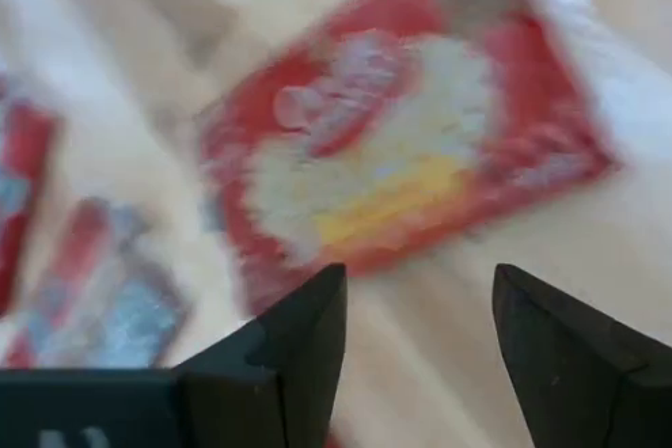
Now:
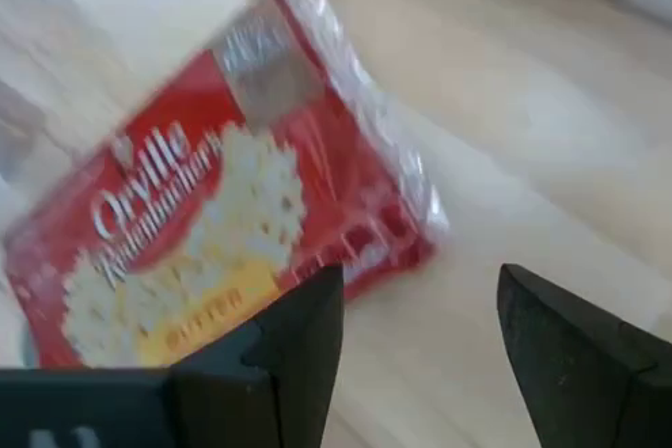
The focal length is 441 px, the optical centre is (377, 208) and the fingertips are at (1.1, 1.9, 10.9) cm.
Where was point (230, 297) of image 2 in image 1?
[409, 188]
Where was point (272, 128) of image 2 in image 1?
[468, 39]
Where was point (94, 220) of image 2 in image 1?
[282, 108]
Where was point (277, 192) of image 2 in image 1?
[466, 97]
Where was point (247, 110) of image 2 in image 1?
[446, 21]
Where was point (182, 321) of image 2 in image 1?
[361, 203]
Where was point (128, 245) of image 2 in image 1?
[313, 133]
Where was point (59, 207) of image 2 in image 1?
[250, 92]
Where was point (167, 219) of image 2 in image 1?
[354, 114]
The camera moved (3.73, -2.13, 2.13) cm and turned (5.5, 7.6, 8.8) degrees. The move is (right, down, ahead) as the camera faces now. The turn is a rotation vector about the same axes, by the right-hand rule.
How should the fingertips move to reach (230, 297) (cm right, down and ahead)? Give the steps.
Same point in image 1: (409, 188)
Lens distortion: small
With the camera's turn undone = (409, 188) rotated by (-5.5, -7.6, -8.8) degrees = (350, 230)
Disparity in x = 350 − 230 = 120 px
Pixels from centre = 350 − 377 = -27 px
Depth = (focal length × move right − pixels from centre × move ahead) / disparity = (441 × 3.73 − (-27) × 2.13) / 120 = (1644.93 − (-57.51)) / 120 = 1702.44 / 120 = 14.2 cm
Right of the camera = (x − centre x) × depth / focal length = (230 − 377) × 14.2 / 441 = -4.7 cm
Down from the camera = (y − centre y) × depth / focal length = (297 − 208) × 14.2 / 441 = 2.9 cm
Offset = (right, down, depth) − fingertips = (-4.7, 2.9, 14.2) − (1.1, 1.9, 10.9) = (-5.8, 1.0, 3.3) cm
Would the fingertips close on that exact spot? no
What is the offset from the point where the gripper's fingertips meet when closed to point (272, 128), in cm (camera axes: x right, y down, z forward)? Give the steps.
Same point in image 1: (468, 39)
Lens distortion: small
With the camera's turn undone = (468, 39) rotated by (-5.5, -7.6, -8.8) degrees = (384, 81)
Disparity in x = 384 − 272 = 112 px
Pixels from centre = 384 − 377 = 7 px
Depth = (focal length × move right − pixels from centre × move ahead) / disparity = (441 × 3.73 − 7 × 2.13) / 112 = (1644.93 − 14.91) / 112 = 1630.02 / 112 = 14.6 cm
Right of the camera = (x − centre x) × depth / focal length = (272 − 377) × 14.6 / 441 = -3.5 cm
Down from the camera = (y − centre y) × depth / focal length = (128 − 208) × 14.6 / 441 = -2.6 cm
Offset = (right, down, depth) − fingertips = (-3.5, -2.6, 14.6) − (1.1, 1.9, 10.9) = (-4.6, -4.5, 3.7) cm
Would the fingertips close on that exact spot? no
